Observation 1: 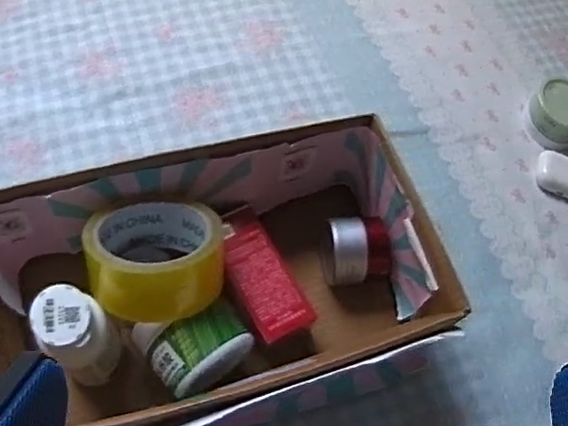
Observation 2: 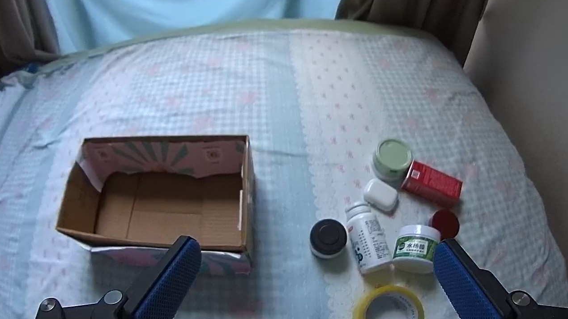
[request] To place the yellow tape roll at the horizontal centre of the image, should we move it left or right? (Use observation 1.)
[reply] right
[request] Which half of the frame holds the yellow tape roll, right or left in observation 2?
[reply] right
